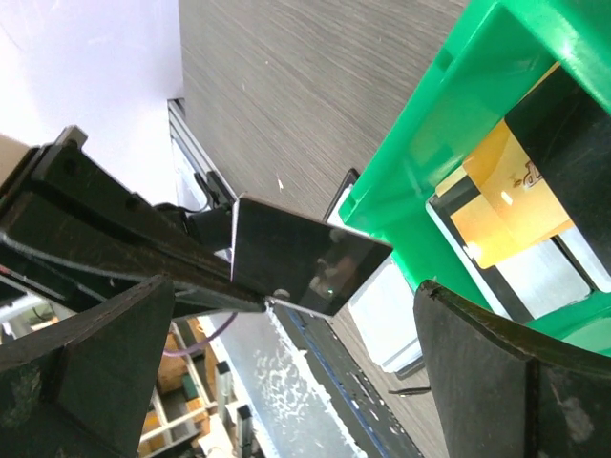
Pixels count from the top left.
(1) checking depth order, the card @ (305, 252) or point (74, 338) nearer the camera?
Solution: point (74, 338)
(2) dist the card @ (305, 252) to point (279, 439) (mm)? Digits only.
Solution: 702
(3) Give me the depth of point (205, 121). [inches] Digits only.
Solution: 24.6
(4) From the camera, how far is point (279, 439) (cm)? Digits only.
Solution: 74.4
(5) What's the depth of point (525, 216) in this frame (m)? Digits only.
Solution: 0.196
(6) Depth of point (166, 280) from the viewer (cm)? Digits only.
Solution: 14.1
